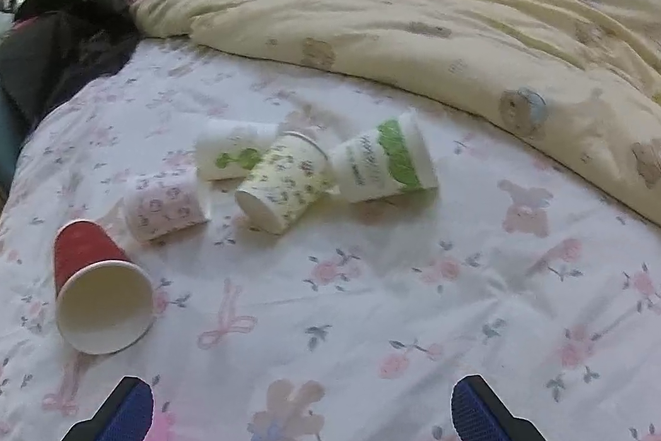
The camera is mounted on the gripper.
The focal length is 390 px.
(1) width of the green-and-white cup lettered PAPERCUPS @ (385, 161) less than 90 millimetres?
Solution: Yes
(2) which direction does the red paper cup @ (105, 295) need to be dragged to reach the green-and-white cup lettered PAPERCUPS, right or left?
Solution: right
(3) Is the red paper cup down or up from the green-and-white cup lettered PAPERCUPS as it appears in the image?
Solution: down
